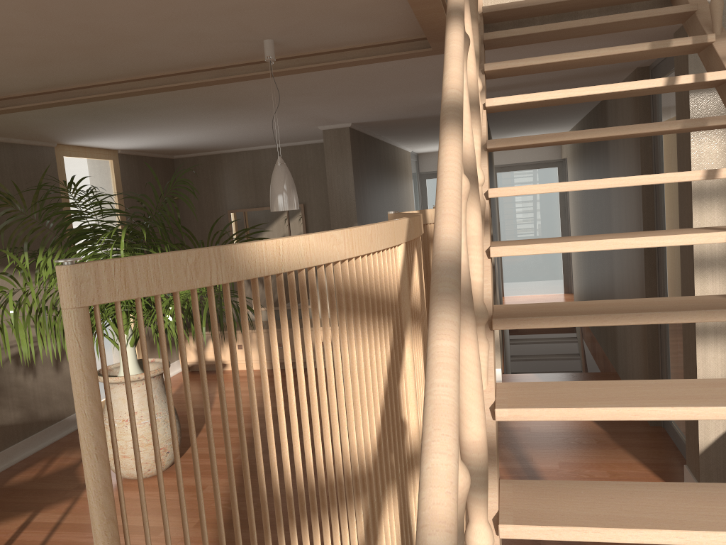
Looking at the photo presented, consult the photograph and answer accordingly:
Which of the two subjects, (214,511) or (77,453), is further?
(77,453)

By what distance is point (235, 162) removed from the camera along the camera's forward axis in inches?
277

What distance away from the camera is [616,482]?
1408 mm

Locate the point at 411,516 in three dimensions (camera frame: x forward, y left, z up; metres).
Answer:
(1.32, -0.10, -0.51)

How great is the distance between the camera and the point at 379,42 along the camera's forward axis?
3152mm

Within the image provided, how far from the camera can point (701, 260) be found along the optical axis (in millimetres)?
3059

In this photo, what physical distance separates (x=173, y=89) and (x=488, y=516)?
2980 mm

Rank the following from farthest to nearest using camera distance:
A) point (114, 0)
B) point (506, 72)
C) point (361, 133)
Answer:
point (361, 133) → point (506, 72) → point (114, 0)

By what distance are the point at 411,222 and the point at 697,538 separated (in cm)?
84

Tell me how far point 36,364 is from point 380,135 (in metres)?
4.01

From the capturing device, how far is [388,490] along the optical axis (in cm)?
122

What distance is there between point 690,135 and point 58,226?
3.60 metres

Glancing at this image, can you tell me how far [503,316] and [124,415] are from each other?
123 inches

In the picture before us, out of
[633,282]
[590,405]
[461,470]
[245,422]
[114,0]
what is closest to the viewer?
[461,470]

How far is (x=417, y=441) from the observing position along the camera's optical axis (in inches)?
54.4

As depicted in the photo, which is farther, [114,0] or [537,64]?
[537,64]

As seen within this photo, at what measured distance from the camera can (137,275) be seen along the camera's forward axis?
30.0 inches

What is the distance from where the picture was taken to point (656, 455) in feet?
12.6

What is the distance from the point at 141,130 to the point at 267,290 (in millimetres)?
4494

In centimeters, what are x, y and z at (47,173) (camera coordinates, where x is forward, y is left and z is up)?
(520, 261, 82)

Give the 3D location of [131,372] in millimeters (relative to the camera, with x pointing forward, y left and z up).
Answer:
(4170, 1535, -661)

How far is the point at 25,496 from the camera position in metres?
4.04

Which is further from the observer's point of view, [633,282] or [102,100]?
[633,282]
